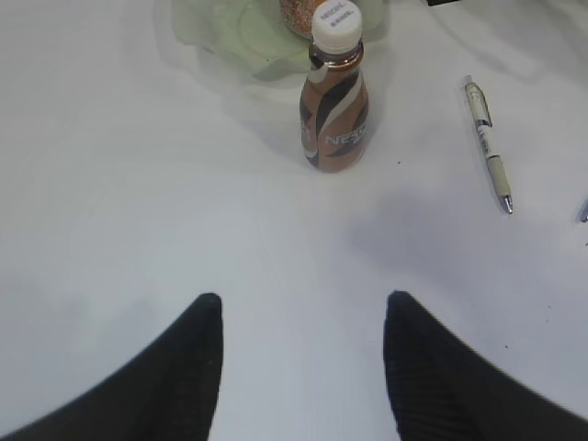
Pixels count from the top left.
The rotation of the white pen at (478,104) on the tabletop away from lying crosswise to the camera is 85°.
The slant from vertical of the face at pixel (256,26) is 88°.
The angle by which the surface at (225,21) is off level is 19°.
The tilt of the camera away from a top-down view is 21°.
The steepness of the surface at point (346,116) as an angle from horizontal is 78°.
